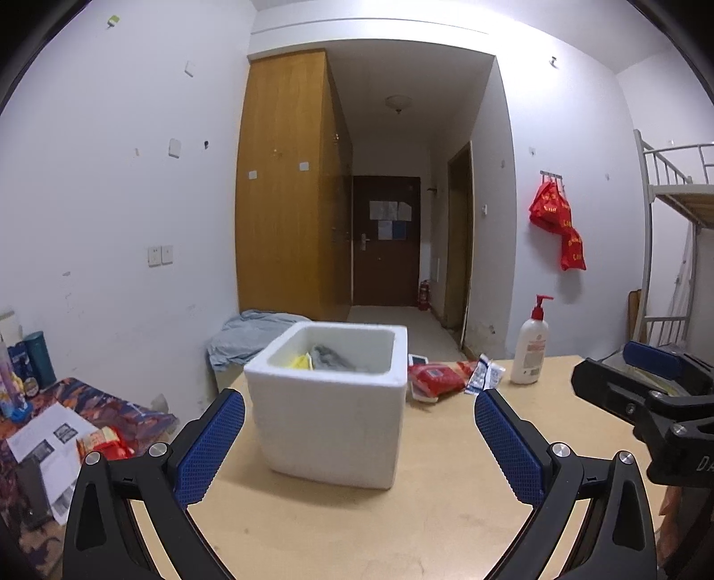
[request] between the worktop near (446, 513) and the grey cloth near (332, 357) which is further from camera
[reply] the grey cloth
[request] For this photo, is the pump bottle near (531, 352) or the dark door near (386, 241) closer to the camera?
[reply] the pump bottle
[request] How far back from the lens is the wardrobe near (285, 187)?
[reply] 1.60 m
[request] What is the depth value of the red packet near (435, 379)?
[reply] 0.46 m
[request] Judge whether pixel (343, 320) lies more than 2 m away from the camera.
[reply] yes
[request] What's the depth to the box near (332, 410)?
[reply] 0.26 m
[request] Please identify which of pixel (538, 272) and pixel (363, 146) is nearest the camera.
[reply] pixel (538, 272)
